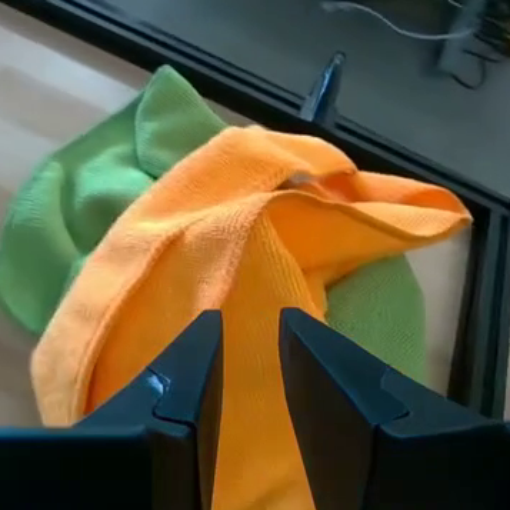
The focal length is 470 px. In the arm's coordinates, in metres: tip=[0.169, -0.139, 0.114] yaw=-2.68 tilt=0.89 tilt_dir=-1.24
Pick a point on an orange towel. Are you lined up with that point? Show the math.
Orange towel: at (227, 243)
Going straight down, the gripper lands at: (195, 428)
Error right in the picture ≈ 0.000 m
Error up in the picture ≈ 0.052 m
Picture right, in the arm's axes = (cos(yaw), sin(yaw)) = (cos(-2.68), sin(-2.68)) = (-0.895, -0.445)
Picture up, in the arm's axes = (-sin(yaw), cos(yaw)) = (0.445, -0.895)
Move = error right * picture right + error up * picture up = 0.000 * (-0.895, -0.445) + 0.052 * (0.445, -0.895) = (0.023, -0.047) m
Target = tip + move = (0.169, -0.139) + (0.023, -0.047) = (0.192, -0.186) m
Length of the move = sqrt(0.023^2 + (-0.047)^2) = 0.052 m
Lined up (within 0.02 m)? 0.052 >= 0.02, so no
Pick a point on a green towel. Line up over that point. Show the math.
Green towel: at (75, 195)
Going straight down, the gripper lands at: (195, 428)
Error right in the picture ≈ -0.072 m
Error up in the picture ≈ 0.117 m
Picture right, in the arm's axes = (cos(yaw), sin(yaw)) = (cos(-2.68), sin(-2.68)) = (-0.895, -0.445)
Picture up, in the arm's axes = (-sin(yaw), cos(yaw)) = (0.445, -0.895)
Move = error right * picture right + error up * picture up = -0.072 * (-0.895, -0.445) + 0.117 * (0.445, -0.895) = (0.117, -0.073) m
Target = tip + move = (0.169, -0.139) + (0.117, -0.073) = (0.286, -0.212) m
Length of the move = sqrt(0.117^2 + (-0.073)^2) = 0.138 m
Lined up already (within 0.02 m)? 0.138 >= 0.02, so no
